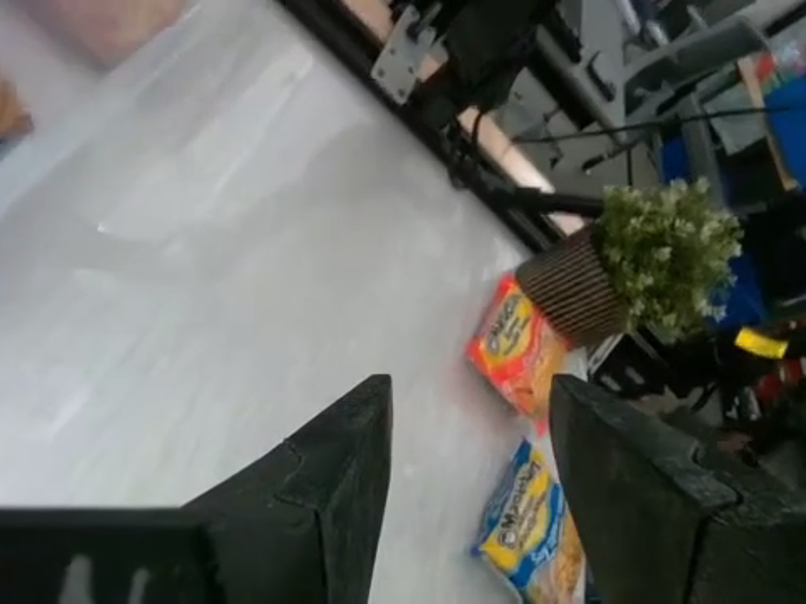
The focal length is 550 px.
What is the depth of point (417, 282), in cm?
54.0
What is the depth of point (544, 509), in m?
0.488
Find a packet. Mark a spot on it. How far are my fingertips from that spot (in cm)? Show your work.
Where the fingertips would meet: at (474, 402), depth ≈ 11.0 cm
Packet: at (529, 546), depth ≈ 45.8 cm
Ahead = object depth − fingertip depth = 45.8 − 11.0 = 34.8 cm
Right of the fingertips ≈ 7.9 cm
Down from the fingertips ≈ 18.3 cm
Total distance = √(ahead² + right² + down²) = √(34.8² + 7.9² + 18.3²) = 40.1 cm
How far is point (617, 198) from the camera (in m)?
0.582
